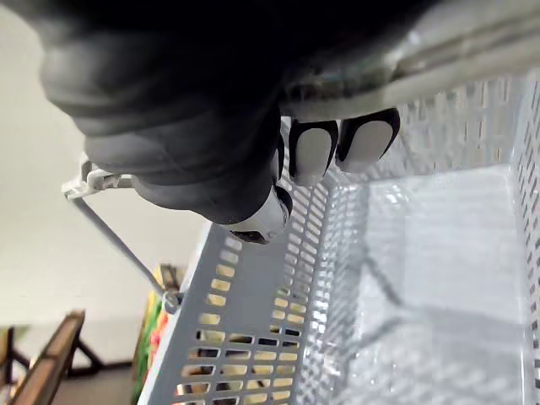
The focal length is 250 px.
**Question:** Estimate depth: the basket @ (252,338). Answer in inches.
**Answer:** It's about 9.7 in away.

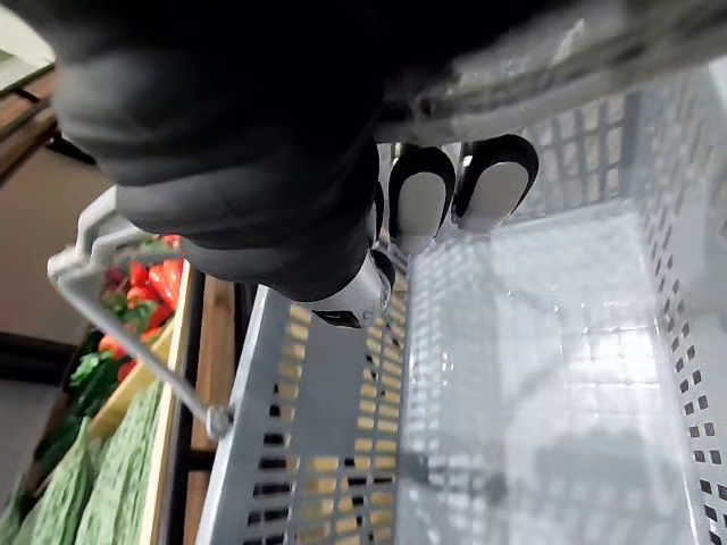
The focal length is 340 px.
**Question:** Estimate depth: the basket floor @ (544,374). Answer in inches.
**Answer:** It's about 11.0 in away.

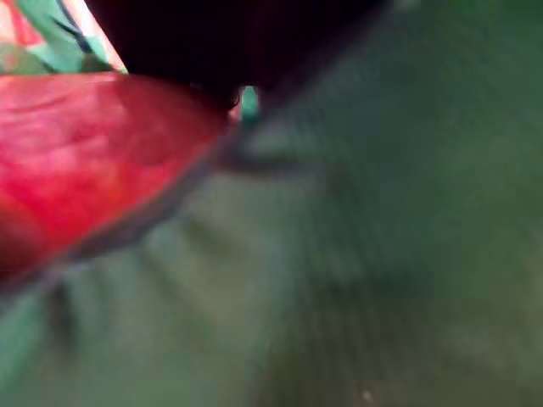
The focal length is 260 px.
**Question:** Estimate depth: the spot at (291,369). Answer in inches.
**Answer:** It's about 2.4 in away.

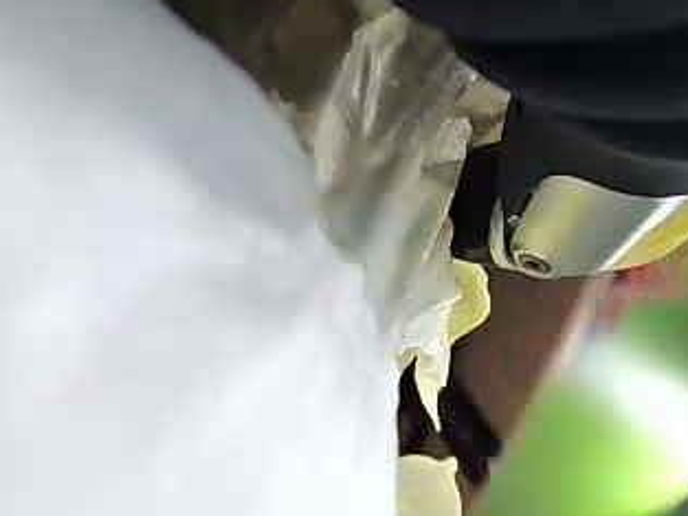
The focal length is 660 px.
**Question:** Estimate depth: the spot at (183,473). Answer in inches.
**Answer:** It's about 2.4 in away.

